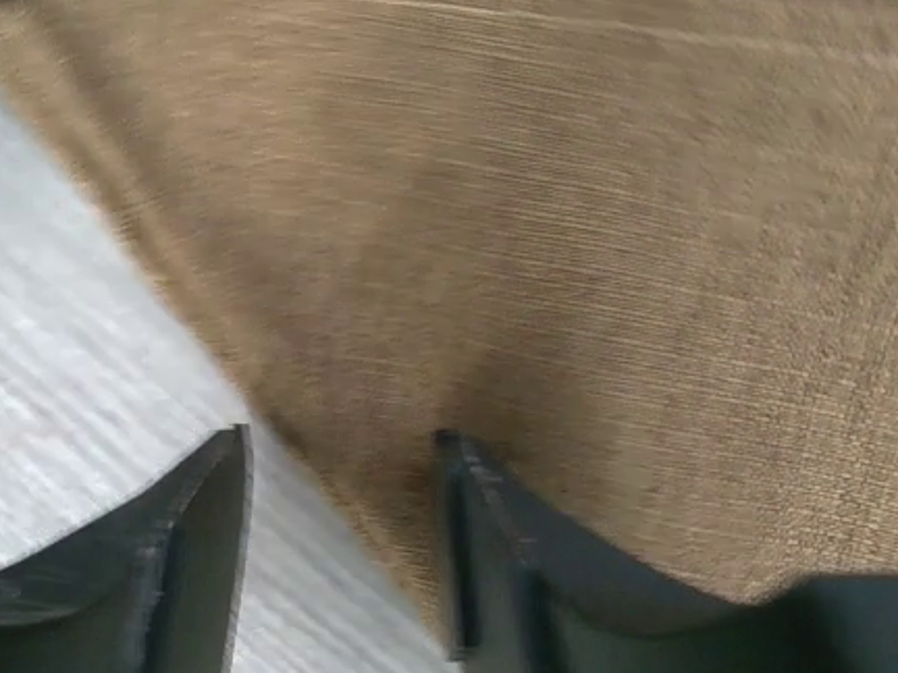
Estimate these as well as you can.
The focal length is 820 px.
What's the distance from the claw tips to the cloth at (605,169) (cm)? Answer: 7.0 cm.
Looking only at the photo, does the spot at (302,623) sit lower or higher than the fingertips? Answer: Lower.
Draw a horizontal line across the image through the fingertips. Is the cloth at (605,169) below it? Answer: No.
